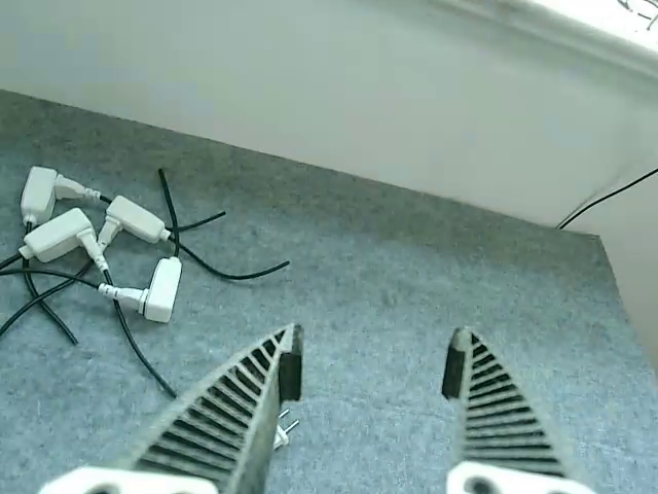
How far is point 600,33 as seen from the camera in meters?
0.420

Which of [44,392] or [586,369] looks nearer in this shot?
[44,392]

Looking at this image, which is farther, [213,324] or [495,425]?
[213,324]

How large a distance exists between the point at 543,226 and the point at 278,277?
1.169ft

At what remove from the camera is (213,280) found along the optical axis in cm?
42.2

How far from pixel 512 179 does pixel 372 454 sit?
1.185 ft

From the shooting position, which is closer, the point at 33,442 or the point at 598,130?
the point at 33,442

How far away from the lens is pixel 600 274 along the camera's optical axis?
1.879 feet

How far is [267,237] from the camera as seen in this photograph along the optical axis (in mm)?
463

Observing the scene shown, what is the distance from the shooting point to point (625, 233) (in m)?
0.618

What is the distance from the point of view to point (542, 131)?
0.512 m

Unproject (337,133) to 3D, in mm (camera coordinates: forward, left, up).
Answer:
(528, 5, 130)

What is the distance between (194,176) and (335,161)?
162 mm

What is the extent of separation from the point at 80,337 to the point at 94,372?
3.2 centimetres

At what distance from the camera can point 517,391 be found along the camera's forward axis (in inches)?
3.80

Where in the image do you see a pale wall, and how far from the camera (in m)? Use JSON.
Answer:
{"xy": [308, 102], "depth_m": 0.497}

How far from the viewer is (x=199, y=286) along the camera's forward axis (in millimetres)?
415

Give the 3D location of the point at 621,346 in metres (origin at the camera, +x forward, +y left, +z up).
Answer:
(0.514, -0.309, -0.109)
